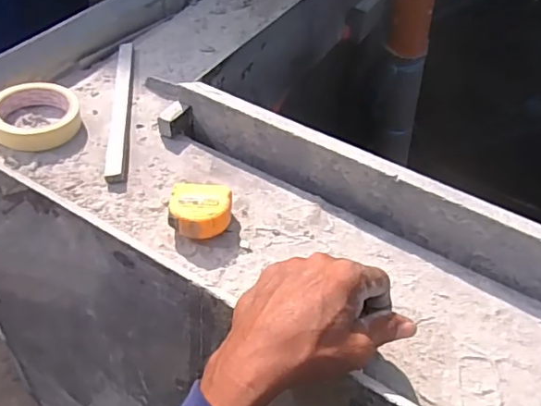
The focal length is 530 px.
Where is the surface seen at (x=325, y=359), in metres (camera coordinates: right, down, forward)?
(0.036, 0.100, 0.350)

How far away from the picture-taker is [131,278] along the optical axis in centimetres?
46.9

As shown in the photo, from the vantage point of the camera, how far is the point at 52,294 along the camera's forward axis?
0.614 meters

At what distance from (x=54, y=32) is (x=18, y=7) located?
38.5 centimetres

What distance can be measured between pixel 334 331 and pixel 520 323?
0.222 m

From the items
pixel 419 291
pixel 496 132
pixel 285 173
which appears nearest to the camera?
pixel 419 291

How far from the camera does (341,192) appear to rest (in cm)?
56.5

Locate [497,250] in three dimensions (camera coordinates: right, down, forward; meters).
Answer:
(0.213, 0.044, 0.504)

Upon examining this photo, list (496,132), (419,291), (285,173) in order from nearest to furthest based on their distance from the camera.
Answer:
1. (419,291)
2. (285,173)
3. (496,132)

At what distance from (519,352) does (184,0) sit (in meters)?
0.679

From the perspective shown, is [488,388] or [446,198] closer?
[488,388]

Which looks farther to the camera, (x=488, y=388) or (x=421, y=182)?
(x=421, y=182)

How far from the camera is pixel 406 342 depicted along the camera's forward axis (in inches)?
18.10

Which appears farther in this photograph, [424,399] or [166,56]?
[166,56]

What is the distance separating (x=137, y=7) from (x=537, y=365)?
2.181ft

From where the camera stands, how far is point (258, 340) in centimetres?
35.1

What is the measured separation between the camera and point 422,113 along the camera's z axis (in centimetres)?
174.4

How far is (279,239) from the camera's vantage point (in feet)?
1.723

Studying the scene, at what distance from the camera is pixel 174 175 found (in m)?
0.574

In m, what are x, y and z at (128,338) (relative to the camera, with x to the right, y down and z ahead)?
(-0.148, 0.140, 0.563)

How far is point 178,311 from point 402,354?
192 millimetres

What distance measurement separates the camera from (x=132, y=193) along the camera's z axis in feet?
1.804

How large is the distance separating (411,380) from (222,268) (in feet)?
0.613
